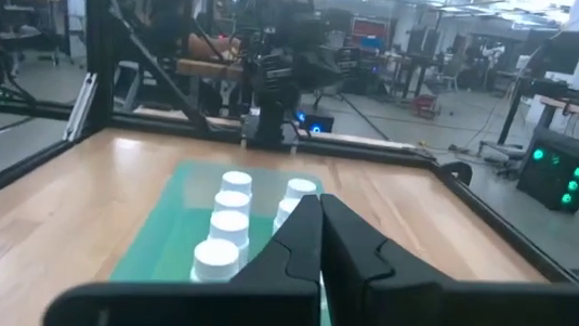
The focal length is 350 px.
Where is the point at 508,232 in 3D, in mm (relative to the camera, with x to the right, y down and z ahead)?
(330, 105, 536)

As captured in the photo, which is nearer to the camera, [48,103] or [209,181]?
[209,181]

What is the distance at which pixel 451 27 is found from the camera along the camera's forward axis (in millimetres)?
4759

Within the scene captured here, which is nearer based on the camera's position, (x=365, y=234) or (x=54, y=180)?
(x=365, y=234)

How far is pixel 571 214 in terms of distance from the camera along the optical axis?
10.232ft

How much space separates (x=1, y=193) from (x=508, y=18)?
5638mm

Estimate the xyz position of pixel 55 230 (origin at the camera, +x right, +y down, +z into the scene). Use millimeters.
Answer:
(-260, 75, 384)

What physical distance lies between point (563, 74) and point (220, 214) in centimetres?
473.4

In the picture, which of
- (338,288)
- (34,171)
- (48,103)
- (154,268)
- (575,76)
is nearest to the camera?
(338,288)

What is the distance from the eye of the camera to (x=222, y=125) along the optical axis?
798mm

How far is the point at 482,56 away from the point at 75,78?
513.6 centimetres

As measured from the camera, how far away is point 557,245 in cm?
253.8

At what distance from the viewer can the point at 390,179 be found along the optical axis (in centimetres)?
69.8

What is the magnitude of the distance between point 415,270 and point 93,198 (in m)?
0.48

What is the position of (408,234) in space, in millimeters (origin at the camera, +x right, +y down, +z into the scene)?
(169, 102, 504)

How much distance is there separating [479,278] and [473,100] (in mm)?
5090

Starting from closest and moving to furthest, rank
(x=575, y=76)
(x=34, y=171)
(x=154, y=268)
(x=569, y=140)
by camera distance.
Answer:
(x=154, y=268) < (x=34, y=171) < (x=569, y=140) < (x=575, y=76)

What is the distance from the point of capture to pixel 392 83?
5008mm

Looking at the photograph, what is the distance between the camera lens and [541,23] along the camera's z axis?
14.693 ft

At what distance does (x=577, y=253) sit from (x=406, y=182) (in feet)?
8.43

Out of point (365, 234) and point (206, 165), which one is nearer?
point (365, 234)

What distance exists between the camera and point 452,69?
4.89 m

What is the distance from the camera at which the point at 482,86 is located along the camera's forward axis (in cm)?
490.9
